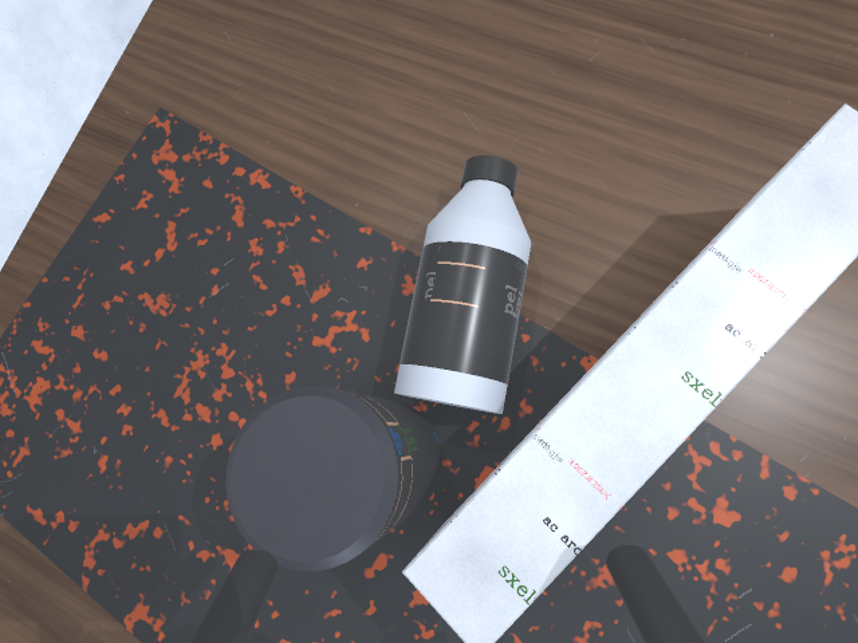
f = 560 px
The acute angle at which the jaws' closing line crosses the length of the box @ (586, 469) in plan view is 45°.
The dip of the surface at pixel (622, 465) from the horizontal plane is 0°.
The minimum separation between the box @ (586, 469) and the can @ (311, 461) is 1.4 cm.
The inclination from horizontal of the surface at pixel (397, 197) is 0°.
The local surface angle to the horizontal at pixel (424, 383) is 19°.
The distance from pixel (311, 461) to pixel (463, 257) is 12.4 cm.
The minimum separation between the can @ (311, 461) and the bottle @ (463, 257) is 0.4 cm.
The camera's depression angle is 76°.
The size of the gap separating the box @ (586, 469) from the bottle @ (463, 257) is 1.6 cm.
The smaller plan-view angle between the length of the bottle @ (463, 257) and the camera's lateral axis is 79°.
